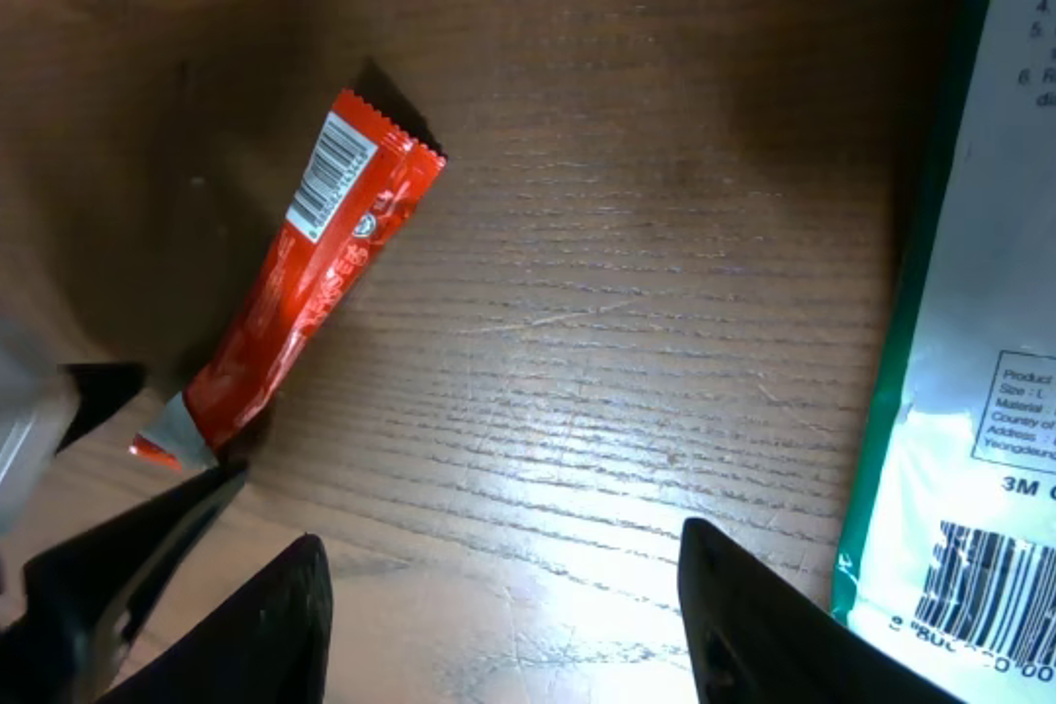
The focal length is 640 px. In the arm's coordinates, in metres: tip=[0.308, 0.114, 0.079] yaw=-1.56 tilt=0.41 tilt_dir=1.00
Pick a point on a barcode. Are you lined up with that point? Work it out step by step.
Barcode: at (1023, 597)
Going straight down, the gripper lands at: (601, 413)
Error right in the image ≈ 0.090 m
Error up in the image ≈ -0.018 m
Image right, in the arm's axes = (cos(yaw), sin(yaw)) = (cos(-1.56), sin(-1.56)) = (0.011, -1.000)
Image up, in the arm's axes = (-sin(yaw), cos(yaw)) = (1.000, 0.011)
Move = error right × image right + error up × image up = 0.090 × (0.011, -1.000) + (-0.018) × (1.000, 0.011) = (-0.017, -0.090) m
New position = tip + move = (0.308, 0.114) + (-0.017, -0.090) = (0.291, 0.024) m
Distance to move = √((-0.017)² + (-0.090)²) = 0.092 m
Lined up (within 0.02 m)? 0.092 ≥ 0.02, so no
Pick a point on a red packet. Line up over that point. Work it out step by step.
Red packet: at (370, 175)
Going straight down, the gripper lands at: (601, 413)
Error right in the image ≈ -0.062 m
Error up in the image ≈ 0.065 m
Image right, in the arm's axes = (cos(yaw), sin(yaw)) = (cos(-1.56), sin(-1.56)) = (0.011, -1.000)
Image up, in the arm's axes = (-sin(yaw), cos(yaw)) = (1.000, 0.011)
Move = error right × image right + error up × image up = -0.062 × (0.011, -1.000) + 0.065 × (1.000, 0.011) = (0.064, 0.063) m
New position = tip + move = (0.308, 0.114) + (0.064, 0.063) = (0.372, 0.177) m
Distance to move = √(0.064² + 0.063²) = 0.090 m
Lined up before moving (within 0.02 m)? 0.090 ≥ 0.02, so no
